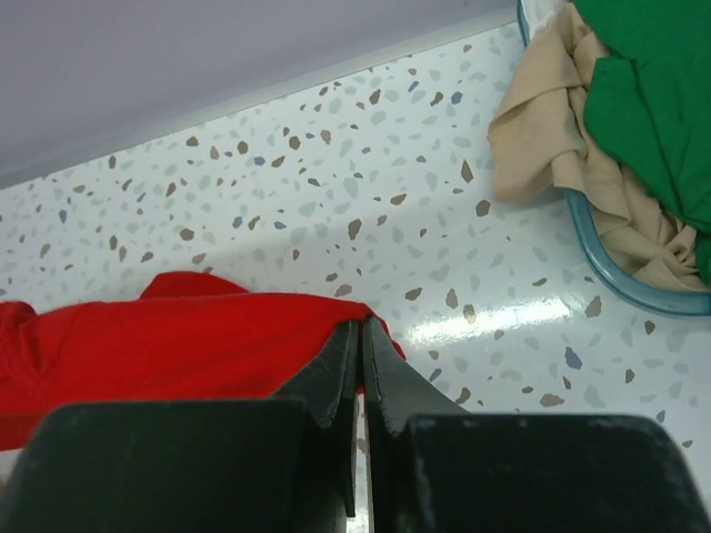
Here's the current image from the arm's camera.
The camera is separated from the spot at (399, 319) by 18.1 in.
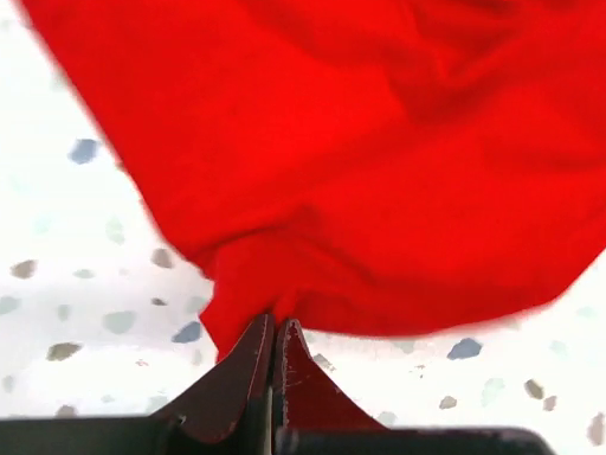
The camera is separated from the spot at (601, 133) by 9.5 in.
